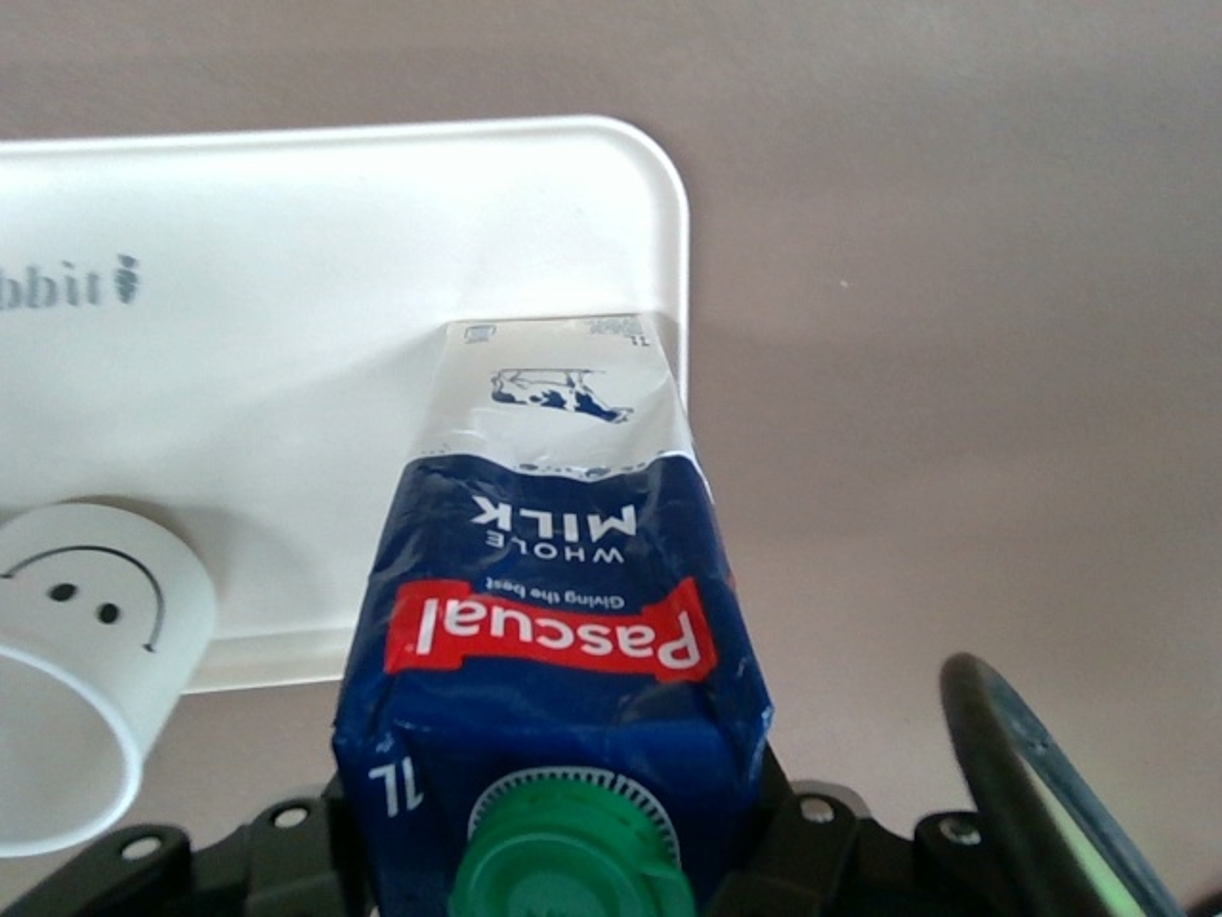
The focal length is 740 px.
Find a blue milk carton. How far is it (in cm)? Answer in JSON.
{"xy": [554, 717], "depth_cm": 11.9}
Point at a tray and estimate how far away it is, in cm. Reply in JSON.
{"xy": [226, 304], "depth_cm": 26.0}
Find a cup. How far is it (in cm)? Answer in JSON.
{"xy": [107, 602], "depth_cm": 24.8}
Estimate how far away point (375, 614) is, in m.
0.137
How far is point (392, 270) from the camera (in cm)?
26.1
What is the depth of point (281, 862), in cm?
10.0
